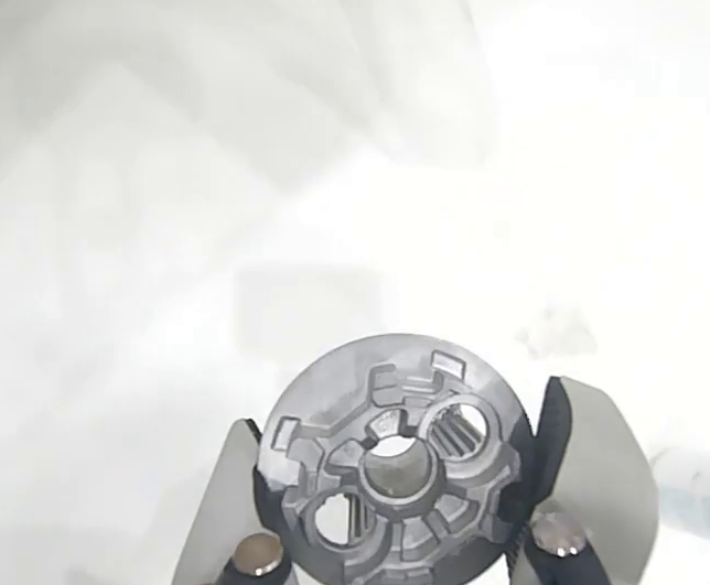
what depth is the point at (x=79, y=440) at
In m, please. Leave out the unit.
0.230
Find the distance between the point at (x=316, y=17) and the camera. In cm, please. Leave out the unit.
26.9
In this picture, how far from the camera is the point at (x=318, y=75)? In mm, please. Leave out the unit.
264
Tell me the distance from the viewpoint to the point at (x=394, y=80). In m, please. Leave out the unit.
0.264
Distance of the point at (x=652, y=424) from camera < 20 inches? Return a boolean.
True
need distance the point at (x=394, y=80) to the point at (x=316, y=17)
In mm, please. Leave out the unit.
45
